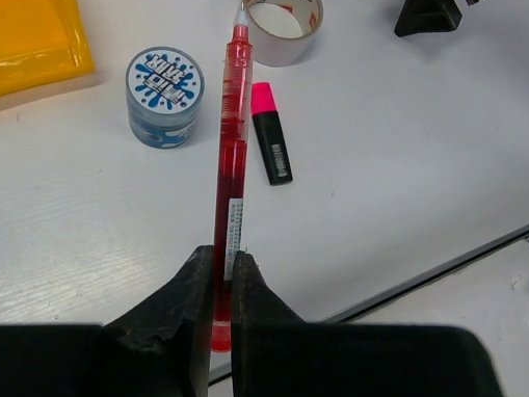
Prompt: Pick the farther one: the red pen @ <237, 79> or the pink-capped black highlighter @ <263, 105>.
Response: It's the pink-capped black highlighter.

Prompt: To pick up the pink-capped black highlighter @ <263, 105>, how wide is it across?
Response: Roughly 2.5 centimeters.

